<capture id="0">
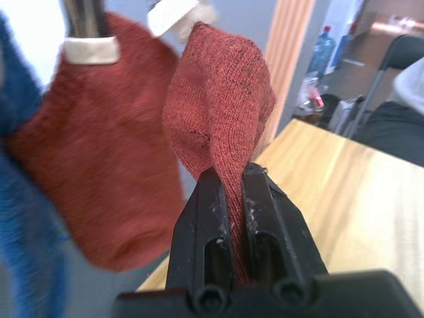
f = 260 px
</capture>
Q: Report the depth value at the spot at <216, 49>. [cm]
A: approximately 9 centimetres
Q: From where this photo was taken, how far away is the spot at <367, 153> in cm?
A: approximately 40 centimetres
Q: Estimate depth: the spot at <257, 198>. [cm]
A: approximately 7 centimetres
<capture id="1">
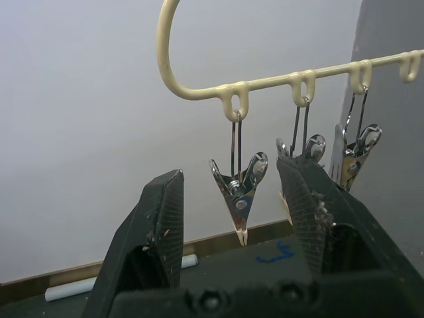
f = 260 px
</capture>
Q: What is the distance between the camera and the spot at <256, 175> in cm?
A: approximately 18 centimetres
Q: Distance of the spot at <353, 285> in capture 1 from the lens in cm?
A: approximately 5 centimetres
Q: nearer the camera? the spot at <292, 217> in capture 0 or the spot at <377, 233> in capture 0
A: the spot at <292, 217> in capture 0
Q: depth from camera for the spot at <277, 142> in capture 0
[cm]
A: approximately 39 centimetres
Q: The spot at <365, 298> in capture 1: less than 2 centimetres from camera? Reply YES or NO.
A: NO
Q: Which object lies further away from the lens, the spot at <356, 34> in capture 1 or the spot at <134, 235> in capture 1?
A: the spot at <356, 34> in capture 1
